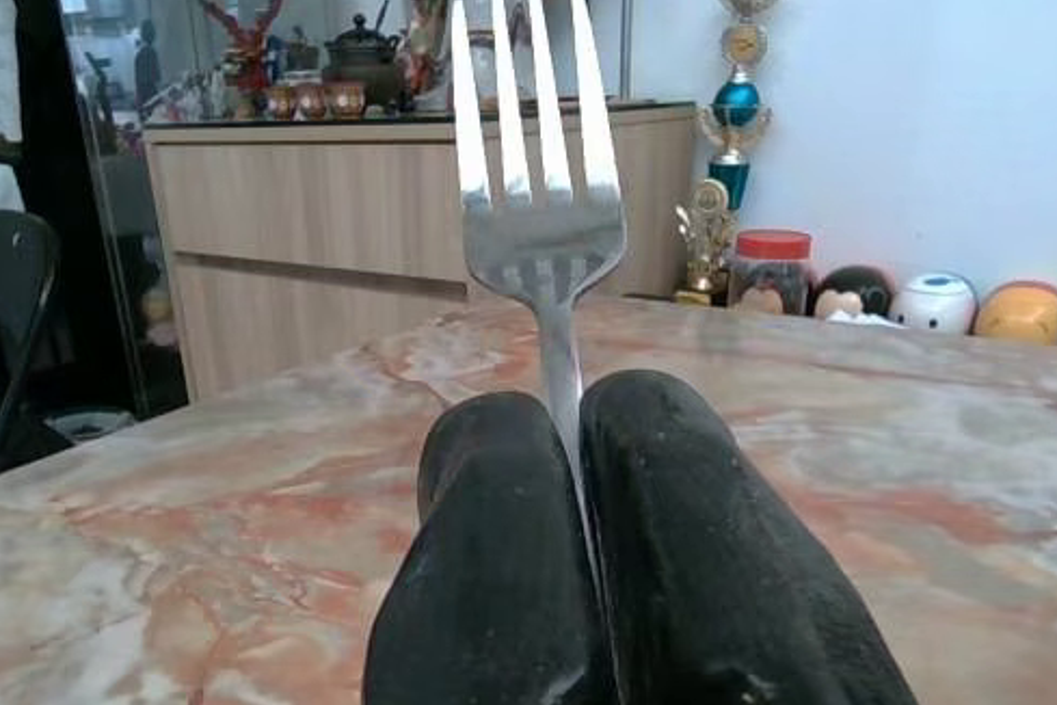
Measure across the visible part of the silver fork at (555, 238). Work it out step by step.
Real size ≈ 2.2 cm
Endpoints: (464, 250), (625, 230)
Apparent size = sqrt((625 - 464)^2 + (250 - 230)^2) = 162 px
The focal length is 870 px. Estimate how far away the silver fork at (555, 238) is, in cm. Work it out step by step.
Depth = focal length * real size / apparent size = 870 * 2.2 / 162 = 11.8 cm
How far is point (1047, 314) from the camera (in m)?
1.052
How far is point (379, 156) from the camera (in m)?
0.977
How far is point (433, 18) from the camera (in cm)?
122.7
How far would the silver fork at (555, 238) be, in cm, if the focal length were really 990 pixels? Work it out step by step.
Depth = focal length * real size / apparent size = 990 * 2.2 / 162 = 13.4 cm
